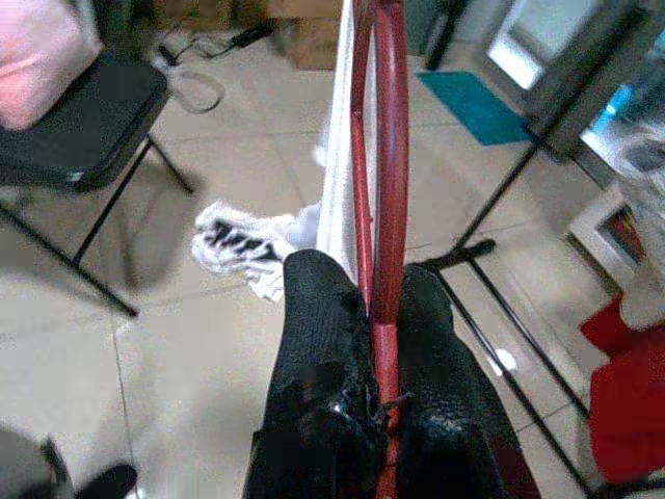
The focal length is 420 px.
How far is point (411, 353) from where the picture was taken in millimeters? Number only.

67

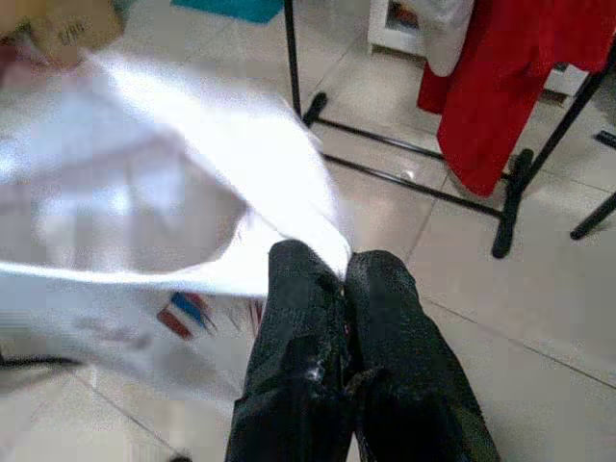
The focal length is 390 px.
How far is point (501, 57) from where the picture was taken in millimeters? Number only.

655

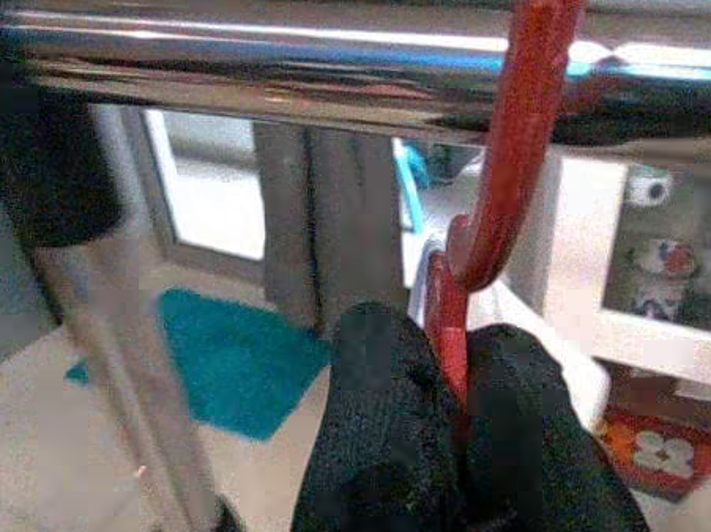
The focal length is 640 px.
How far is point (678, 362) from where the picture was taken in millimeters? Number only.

658

